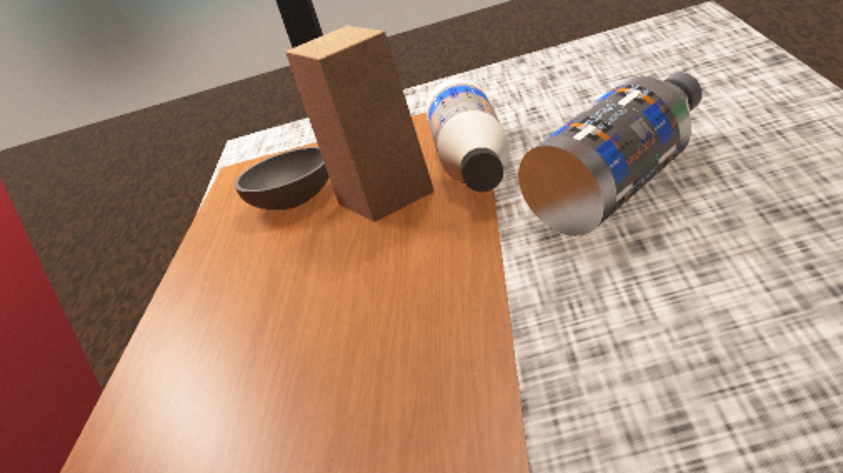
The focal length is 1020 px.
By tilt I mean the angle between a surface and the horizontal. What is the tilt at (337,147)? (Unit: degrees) 90
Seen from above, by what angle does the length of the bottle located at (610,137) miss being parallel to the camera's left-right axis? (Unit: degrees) 48
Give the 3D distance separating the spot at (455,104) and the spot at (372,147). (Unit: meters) 0.084
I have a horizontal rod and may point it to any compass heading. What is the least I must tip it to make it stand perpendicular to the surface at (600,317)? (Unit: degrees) 90
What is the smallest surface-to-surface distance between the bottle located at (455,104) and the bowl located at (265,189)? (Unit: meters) 0.087
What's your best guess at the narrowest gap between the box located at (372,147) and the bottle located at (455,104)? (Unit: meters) 0.011
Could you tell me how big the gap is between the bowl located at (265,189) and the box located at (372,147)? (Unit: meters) 0.016
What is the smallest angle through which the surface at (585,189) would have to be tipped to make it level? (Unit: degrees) 90
